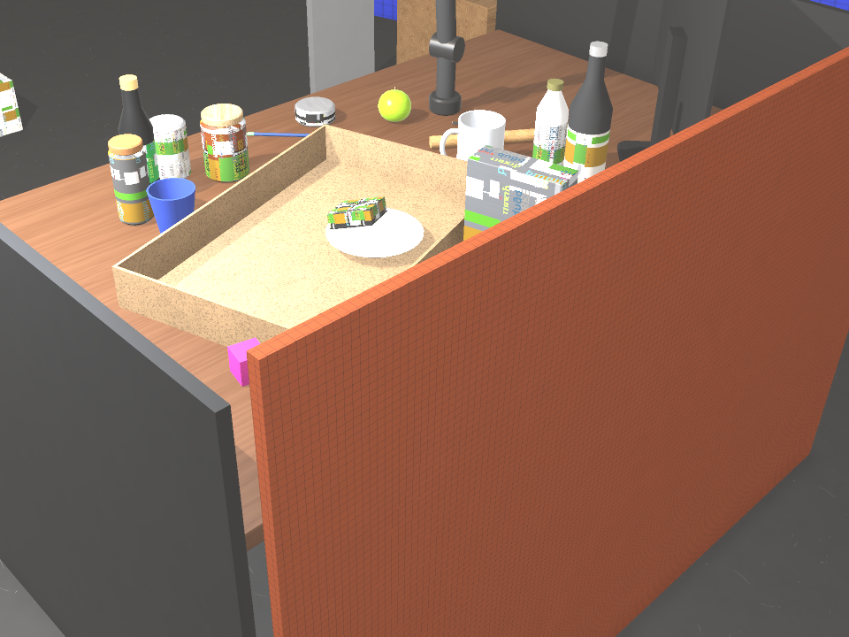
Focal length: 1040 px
Camera distance of the bottle at column 590, row 118 in meters? Answer in a sentence.

Along the camera's viewing axis, the bottle at column 590, row 118 is 1.83 m out.

Tell me the distance from the camera to the can at column 315, row 111. In meters, please. Answer in a sentence.

The distance between the camera and the can at column 315, row 111 comes out to 2.18 m.

I want to know how far the spot at column 219, row 247 is from the camera. In meters, please. Answer in a sentence.

The camera sees the spot at column 219, row 247 at a depth of 1.79 m.

